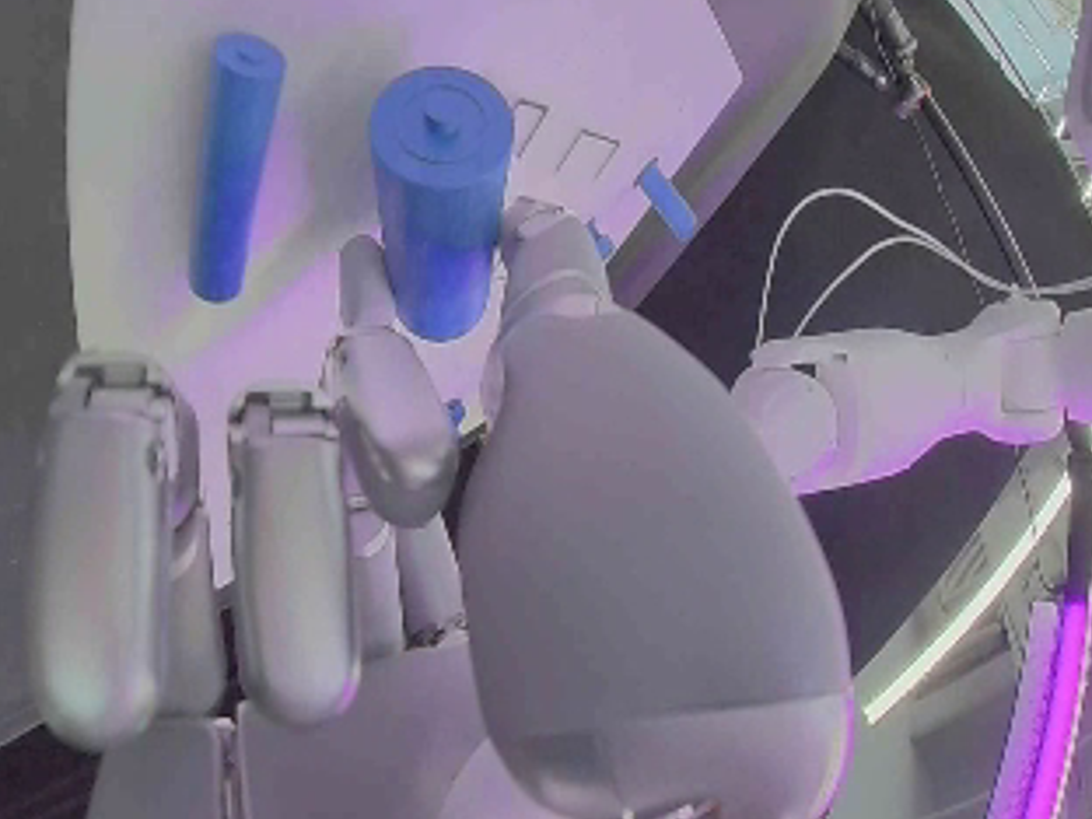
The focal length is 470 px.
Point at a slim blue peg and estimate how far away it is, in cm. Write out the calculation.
Position in the image: (232, 162)
Opposite edges: (222, 304), (250, 36)
Size in pixels = √((250 - 222)² + (304 - 36)²) = 269 px
Real size ≈ 5.0 cm
Depth = focal length × real size / size in pixels = 470 × 5.0 / 269 = 8.7 cm
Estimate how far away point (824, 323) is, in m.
0.64
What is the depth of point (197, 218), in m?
0.09
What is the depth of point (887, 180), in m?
0.54
